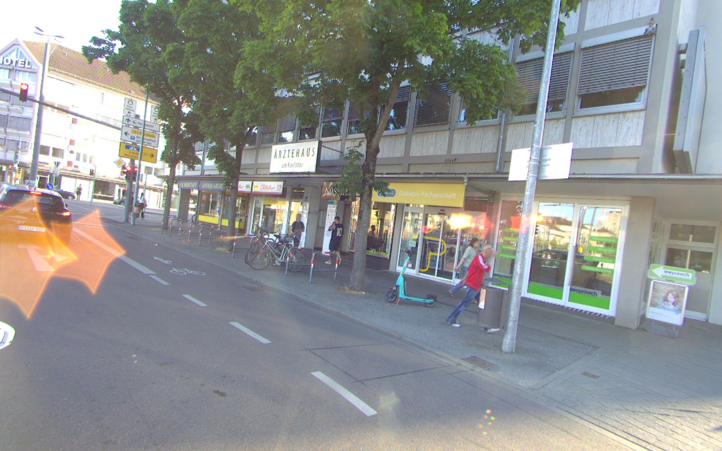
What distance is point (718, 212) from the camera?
955 centimetres

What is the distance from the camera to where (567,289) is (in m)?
9.80

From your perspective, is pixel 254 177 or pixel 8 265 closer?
pixel 8 265

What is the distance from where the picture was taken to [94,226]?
18043 millimetres

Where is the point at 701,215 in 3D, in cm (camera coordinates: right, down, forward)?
(959, -55, 1051)

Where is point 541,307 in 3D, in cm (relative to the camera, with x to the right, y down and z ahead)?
(487, 189, 1010)

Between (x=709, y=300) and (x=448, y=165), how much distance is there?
8732mm

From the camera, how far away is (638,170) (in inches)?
353

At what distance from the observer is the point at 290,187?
61.2 ft

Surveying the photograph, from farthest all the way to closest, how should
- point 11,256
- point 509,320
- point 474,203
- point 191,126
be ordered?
point 191,126 → point 474,203 → point 11,256 → point 509,320

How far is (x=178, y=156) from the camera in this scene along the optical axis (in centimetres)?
1916

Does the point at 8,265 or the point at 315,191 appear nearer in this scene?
the point at 8,265

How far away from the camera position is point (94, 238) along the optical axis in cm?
1339

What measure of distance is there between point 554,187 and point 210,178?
17.9m

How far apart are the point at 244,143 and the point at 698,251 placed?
15.4 meters

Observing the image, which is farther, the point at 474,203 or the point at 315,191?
the point at 315,191

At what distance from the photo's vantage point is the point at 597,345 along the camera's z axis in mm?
6866

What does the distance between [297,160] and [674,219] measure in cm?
1346

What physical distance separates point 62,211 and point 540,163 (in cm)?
1158

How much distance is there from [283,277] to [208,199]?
62.7 ft

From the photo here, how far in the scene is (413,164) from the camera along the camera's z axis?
535 inches

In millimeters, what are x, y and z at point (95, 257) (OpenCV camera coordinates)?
(-6829, 544, 9475)

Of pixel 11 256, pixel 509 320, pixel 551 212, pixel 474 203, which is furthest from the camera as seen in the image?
pixel 551 212
